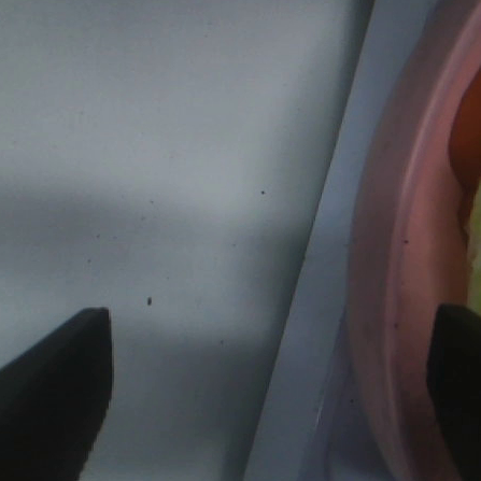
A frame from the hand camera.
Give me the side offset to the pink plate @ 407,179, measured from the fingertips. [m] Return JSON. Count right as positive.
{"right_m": 0.032}
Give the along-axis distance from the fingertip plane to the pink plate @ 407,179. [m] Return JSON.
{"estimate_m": 0.018}
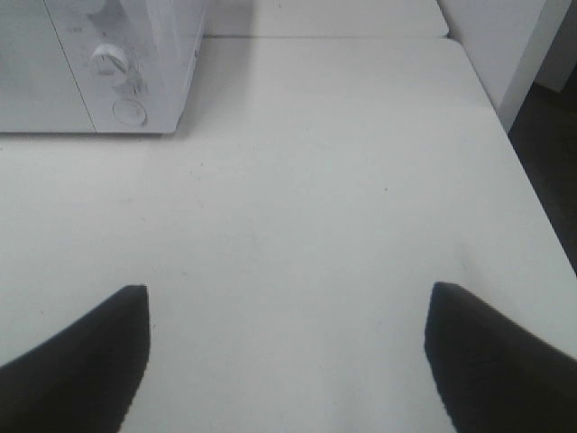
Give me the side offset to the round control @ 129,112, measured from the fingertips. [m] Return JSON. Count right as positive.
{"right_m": -0.168}
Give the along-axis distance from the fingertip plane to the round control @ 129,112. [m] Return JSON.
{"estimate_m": 0.407}
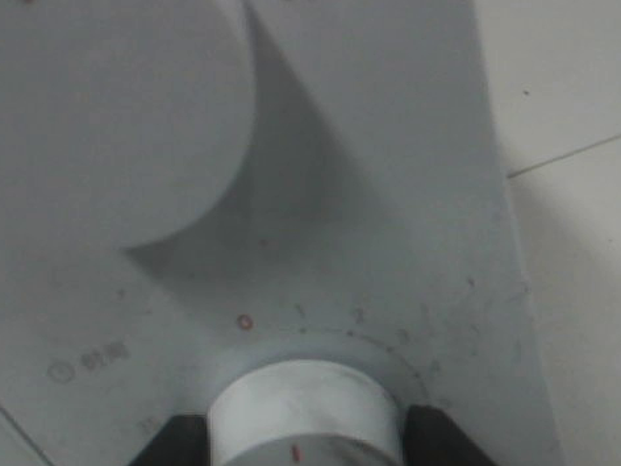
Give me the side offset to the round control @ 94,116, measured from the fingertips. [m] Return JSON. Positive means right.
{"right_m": -0.024}
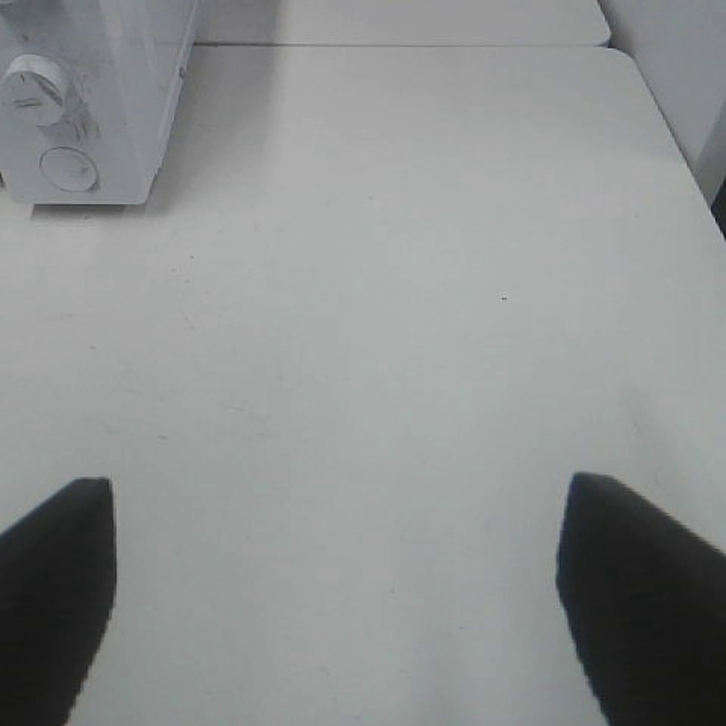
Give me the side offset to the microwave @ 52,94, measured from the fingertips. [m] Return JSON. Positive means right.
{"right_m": -0.157}
